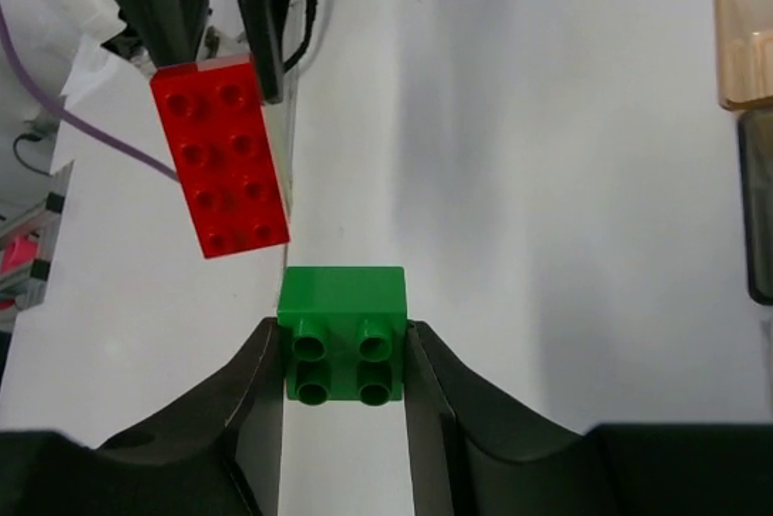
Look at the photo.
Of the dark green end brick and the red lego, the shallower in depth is the dark green end brick.
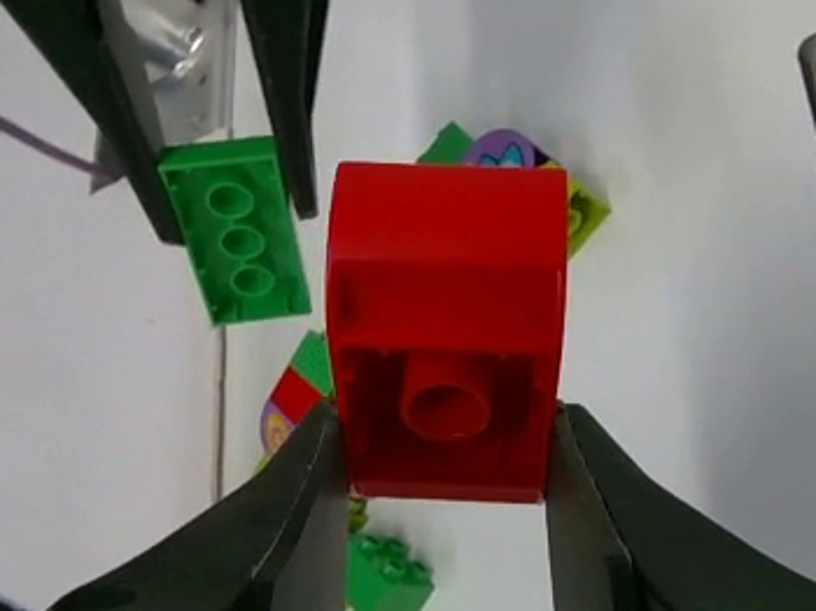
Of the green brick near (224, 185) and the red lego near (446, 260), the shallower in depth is the red lego.
